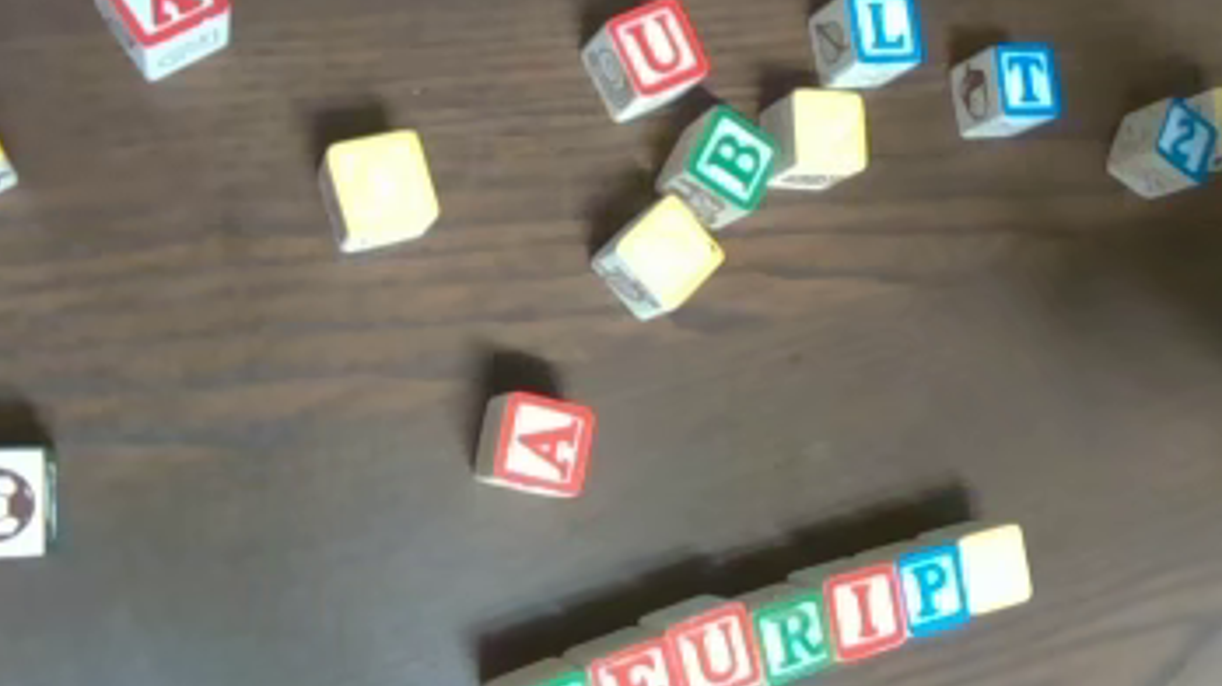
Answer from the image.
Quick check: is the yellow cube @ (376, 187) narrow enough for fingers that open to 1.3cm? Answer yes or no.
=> no
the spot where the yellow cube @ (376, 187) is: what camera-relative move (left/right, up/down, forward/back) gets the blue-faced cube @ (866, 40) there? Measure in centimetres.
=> 16.9 to the left / 7.0 down / 7.4 back
